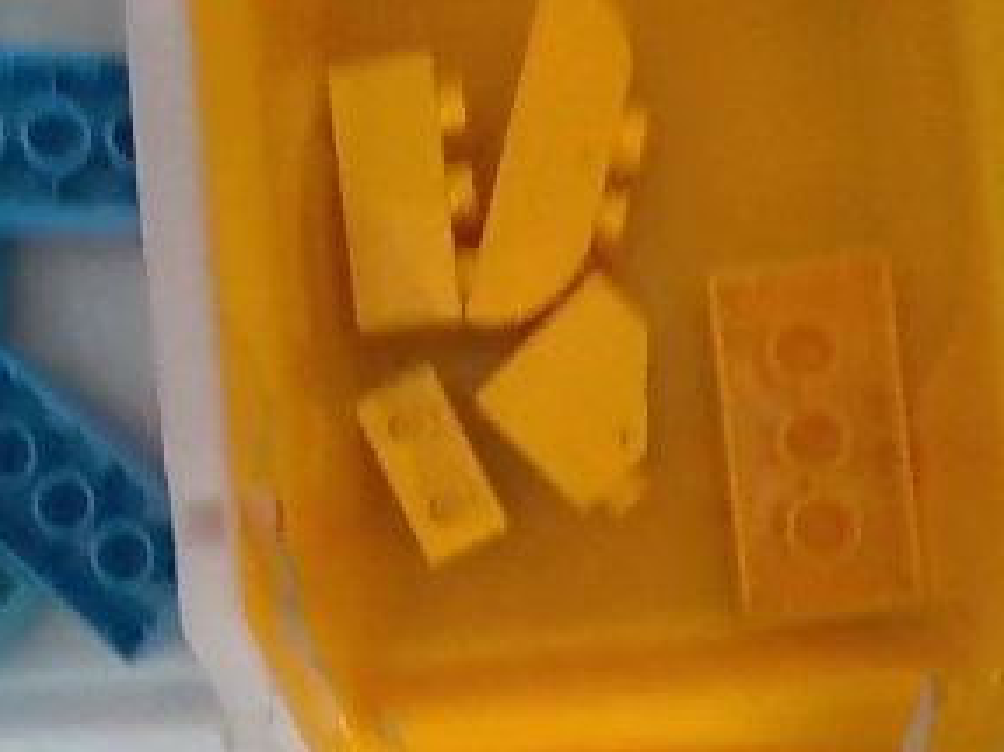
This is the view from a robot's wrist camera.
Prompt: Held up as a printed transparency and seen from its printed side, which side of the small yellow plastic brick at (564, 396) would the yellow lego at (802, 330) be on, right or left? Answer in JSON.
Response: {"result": "right"}

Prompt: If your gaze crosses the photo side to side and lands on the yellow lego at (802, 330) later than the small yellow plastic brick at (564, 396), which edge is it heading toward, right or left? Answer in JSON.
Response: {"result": "right"}

